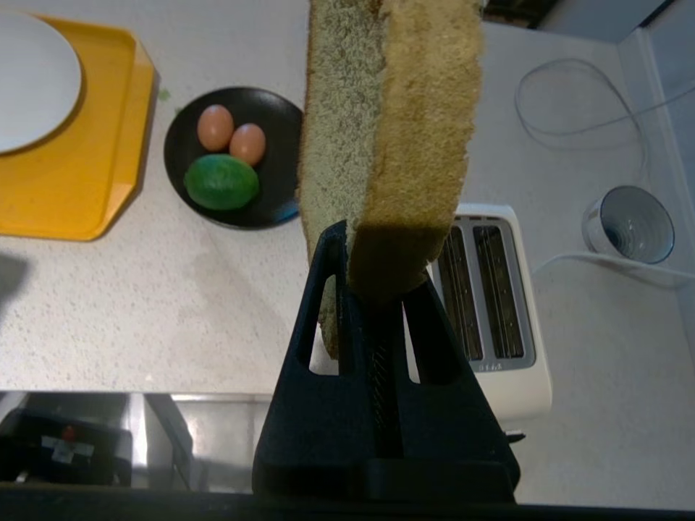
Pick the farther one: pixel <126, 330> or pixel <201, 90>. pixel <201, 90>
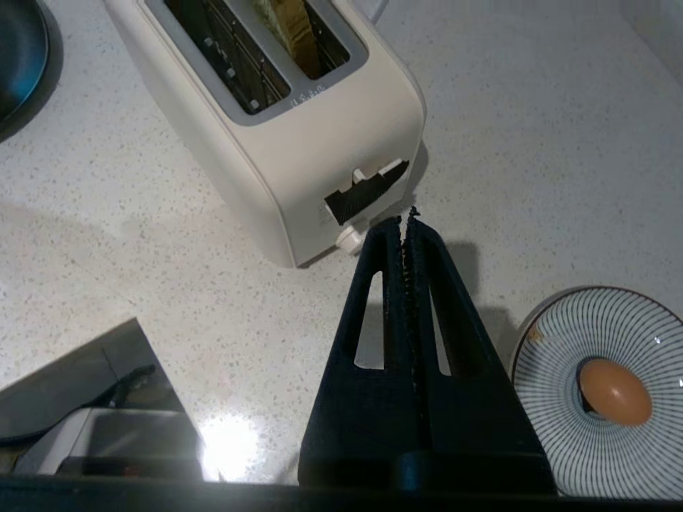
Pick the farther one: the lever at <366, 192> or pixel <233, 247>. pixel <233, 247>
